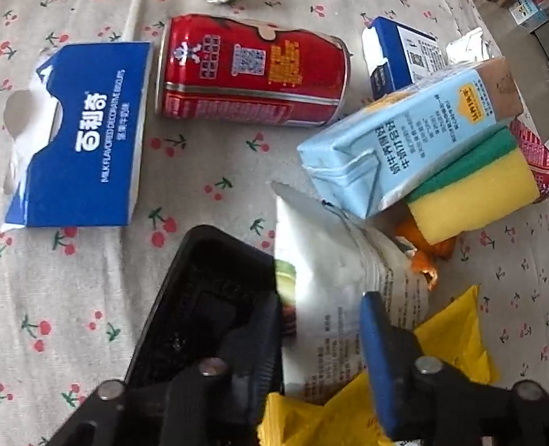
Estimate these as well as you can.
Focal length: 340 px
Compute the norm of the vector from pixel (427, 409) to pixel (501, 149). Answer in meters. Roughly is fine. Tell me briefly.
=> About 0.12 m.
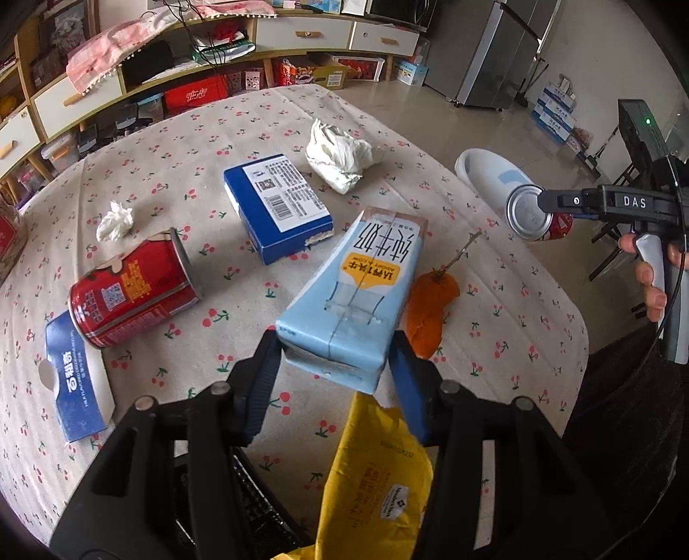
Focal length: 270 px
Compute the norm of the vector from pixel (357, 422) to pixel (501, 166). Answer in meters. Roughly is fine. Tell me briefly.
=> About 0.47 m.
